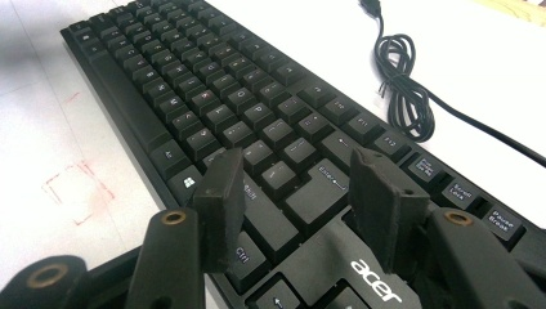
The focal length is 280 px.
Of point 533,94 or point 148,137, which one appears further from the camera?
point 533,94

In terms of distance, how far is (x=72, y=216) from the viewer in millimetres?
157

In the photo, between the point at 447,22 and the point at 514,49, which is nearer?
the point at 514,49

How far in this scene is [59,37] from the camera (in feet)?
0.893

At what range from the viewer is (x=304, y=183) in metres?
0.144

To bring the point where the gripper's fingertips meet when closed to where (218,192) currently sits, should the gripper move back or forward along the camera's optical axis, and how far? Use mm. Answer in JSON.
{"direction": "back", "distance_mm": 39}

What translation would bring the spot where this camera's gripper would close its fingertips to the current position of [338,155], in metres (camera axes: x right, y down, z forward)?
(0.026, -0.006, 0.037)

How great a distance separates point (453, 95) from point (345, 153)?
0.417ft

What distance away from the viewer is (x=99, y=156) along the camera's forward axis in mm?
183

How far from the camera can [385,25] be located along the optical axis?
0.906 ft

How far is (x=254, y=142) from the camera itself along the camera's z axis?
163mm

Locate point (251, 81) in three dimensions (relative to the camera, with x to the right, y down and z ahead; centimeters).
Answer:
(-1.4, -4.9, 18.9)

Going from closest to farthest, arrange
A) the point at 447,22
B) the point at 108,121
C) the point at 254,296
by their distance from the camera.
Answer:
1. the point at 254,296
2. the point at 108,121
3. the point at 447,22

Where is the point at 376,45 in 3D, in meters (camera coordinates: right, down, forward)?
(0.090, -0.094, 0.242)

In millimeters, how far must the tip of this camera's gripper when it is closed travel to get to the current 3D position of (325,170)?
38

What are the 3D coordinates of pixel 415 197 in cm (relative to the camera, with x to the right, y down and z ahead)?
(3.5, 1.1, 6.9)

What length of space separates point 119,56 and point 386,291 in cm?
23.8

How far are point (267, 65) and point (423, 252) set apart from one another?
16.3 cm

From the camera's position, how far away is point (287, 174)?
0.145 metres

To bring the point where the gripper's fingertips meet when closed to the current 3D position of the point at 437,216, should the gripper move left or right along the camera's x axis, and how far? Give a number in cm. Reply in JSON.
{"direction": "right", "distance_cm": 3.0}

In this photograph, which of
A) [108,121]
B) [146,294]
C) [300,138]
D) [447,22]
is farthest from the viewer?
[447,22]

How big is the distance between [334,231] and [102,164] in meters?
0.150

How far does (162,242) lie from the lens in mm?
61

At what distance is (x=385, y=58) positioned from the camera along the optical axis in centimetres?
22.5

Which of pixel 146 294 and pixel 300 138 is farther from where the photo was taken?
pixel 300 138

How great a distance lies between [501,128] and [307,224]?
16.6 cm

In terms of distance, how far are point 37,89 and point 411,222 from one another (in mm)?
283
